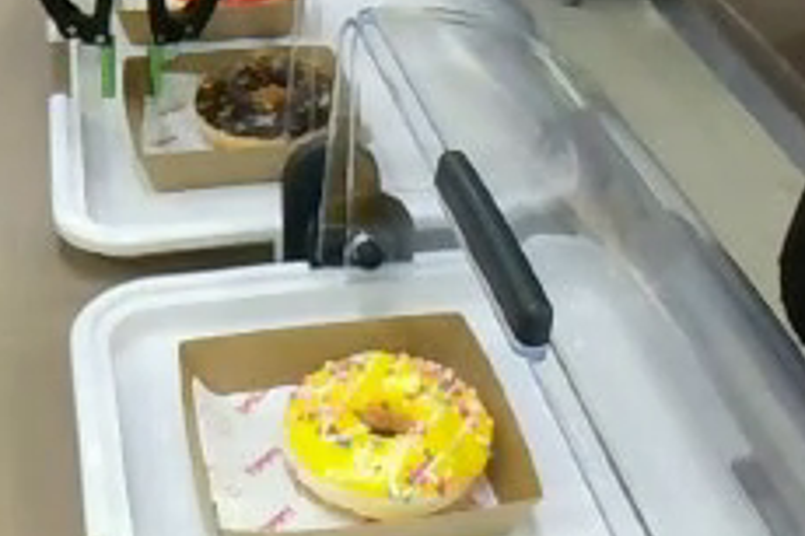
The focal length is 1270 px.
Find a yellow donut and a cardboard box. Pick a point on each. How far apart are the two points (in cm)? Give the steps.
Yellow donut: pixel (390, 436), depth ≈ 56.8 cm
Cardboard box: pixel (281, 355), depth ≈ 61.6 cm
Gap across the image ≈ 6.2 cm
Depth gap = 61.6 - 56.8 = 4.8 cm
Total distance = sqrt(gap across the image^2 + depth gap^2) = sqrt(6.2^2 + 4.8^2) = 7.8 cm
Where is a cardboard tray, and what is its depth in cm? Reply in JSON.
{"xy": [218, 166], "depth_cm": 75.1}
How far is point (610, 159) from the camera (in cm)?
46.3
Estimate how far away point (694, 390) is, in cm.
35.5
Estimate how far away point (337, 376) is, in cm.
58.7
